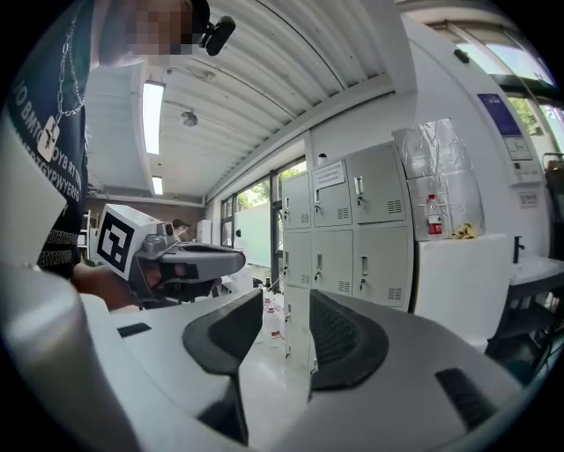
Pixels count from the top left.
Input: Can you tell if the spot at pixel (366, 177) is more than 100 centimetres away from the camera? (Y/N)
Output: N
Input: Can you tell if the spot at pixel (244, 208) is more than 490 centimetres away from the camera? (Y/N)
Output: N
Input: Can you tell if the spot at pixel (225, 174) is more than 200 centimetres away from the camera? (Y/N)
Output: Y
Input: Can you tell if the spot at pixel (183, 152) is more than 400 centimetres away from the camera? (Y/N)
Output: N
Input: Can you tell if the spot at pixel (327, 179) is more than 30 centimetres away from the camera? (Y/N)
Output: Y
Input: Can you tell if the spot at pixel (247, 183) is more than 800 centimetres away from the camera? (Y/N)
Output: N
